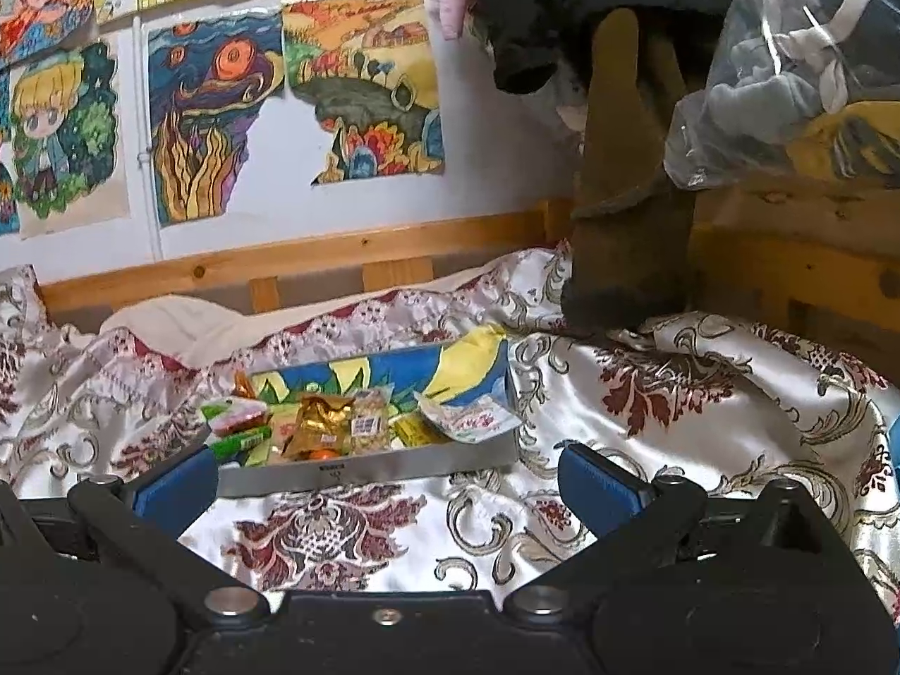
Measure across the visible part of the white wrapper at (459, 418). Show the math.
Real size ≈ 8.3 cm
Opposite edges: (424, 418), (519, 419)
Size in the image = √((519 - 424)² + (419 - 418)²) = 95 px
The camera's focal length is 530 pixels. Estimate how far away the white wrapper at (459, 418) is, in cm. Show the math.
Depth = focal length · real size / size in the image = 530 · 8.3 / 95 = 46.3 cm
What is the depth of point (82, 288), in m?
0.840
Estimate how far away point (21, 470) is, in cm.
47.2
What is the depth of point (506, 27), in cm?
51.7
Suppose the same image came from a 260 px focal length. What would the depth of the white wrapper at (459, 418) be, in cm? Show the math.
Depth = focal length · real size / size in the image = 260 · 8.3 / 95 = 22.7 cm
